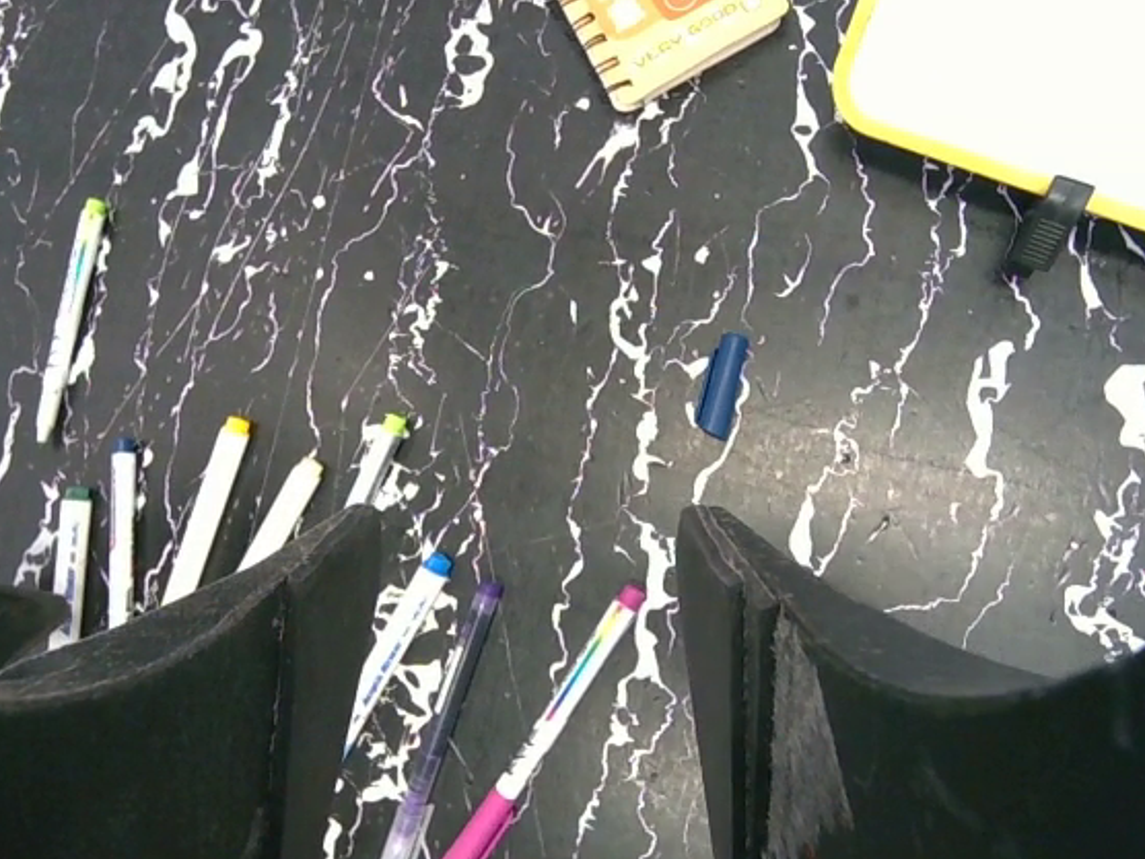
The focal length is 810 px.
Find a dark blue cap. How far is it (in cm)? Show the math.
Position in the image: (715, 415)
Opposite edges: (710, 435), (731, 332)
Size in the image = √((731 - 710)² + (435 - 332)²) = 105 px
Physical size ≈ 4.2 cm
Distance = focal length × physical size / size in the image = 810 × 4.2 / 105 = 32.4 cm
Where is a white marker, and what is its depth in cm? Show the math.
Position in the image: (97, 213)
Opposite edges: (39, 442), (96, 201)
Size in the image = √((96 - 39)² + (442 - 201)²) = 248 px
Physical size ≈ 12.8 cm
Distance = focal length × physical size / size in the image = 810 × 12.8 / 248 = 41.8 cm
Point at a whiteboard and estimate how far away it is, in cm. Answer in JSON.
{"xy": [1020, 54], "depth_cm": 26.8}
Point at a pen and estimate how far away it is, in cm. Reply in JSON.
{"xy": [495, 816], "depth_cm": 32.7}
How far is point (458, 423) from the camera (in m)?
0.36
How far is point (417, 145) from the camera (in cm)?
38.1
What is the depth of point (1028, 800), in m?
0.05
